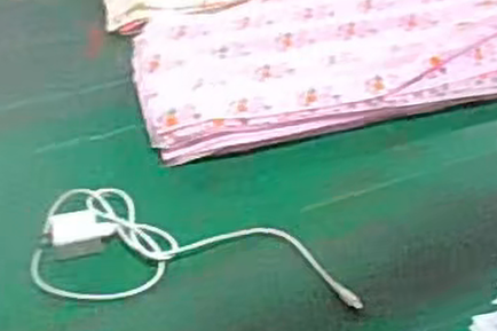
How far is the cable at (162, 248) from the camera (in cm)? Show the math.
Opposite edges: (30, 280), (349, 288)
Physical size ≈ 28.7 cm
Apparent size = √((349 - 30)² + (288 - 280)²) = 319 px
Focal length ≈ 860 px
Depth = focal length · physical size / apparent size = 860 · 28.7 / 319 = 77.4 cm
